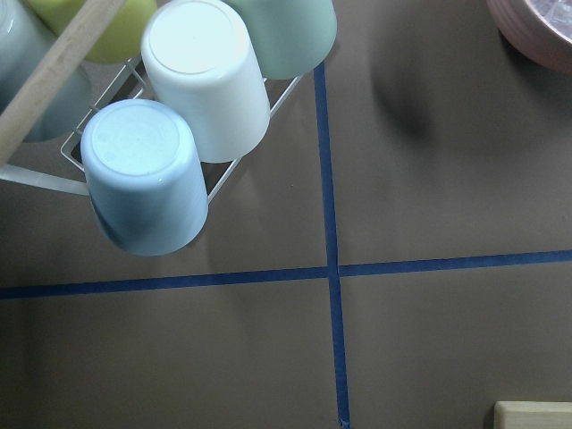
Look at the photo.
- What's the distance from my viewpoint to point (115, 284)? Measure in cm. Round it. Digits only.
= 37
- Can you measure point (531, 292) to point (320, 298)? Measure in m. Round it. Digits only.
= 0.18
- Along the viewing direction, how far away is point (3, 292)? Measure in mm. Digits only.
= 371
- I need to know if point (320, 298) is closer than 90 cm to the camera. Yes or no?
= Yes.
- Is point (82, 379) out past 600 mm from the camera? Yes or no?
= No.
